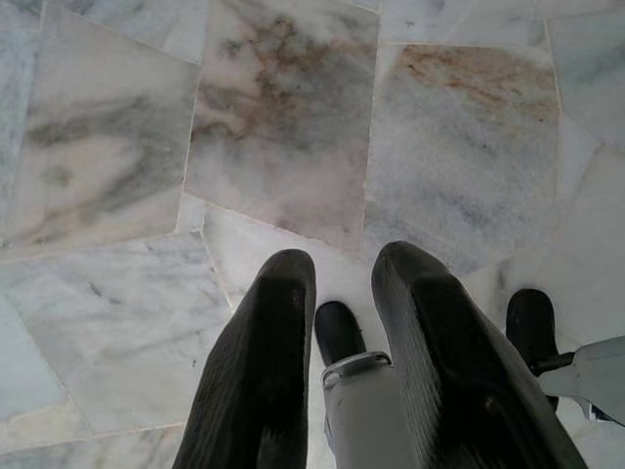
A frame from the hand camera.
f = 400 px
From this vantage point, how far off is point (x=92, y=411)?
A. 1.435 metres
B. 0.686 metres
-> B
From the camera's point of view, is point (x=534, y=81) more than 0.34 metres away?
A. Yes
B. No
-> A
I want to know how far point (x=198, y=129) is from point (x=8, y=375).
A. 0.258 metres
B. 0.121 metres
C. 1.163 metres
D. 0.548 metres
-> D
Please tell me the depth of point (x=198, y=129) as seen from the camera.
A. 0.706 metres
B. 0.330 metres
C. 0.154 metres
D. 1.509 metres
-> A
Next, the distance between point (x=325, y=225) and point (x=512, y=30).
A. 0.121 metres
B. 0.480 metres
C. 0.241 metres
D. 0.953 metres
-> B
